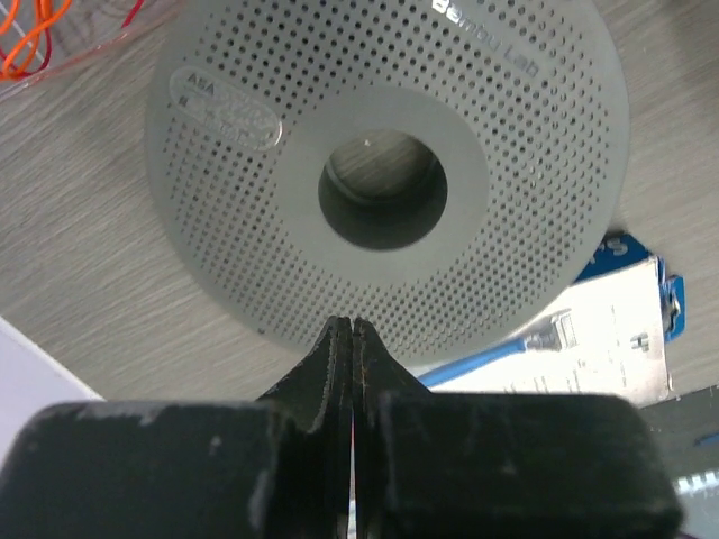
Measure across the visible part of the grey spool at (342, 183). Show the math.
True size ≈ 19.9 cm
Endpoints: (151, 183), (621, 183)
Apparent size = 621 − 151 = 470 px
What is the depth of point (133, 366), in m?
0.339
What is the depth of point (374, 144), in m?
0.243
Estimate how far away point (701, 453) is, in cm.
36.7
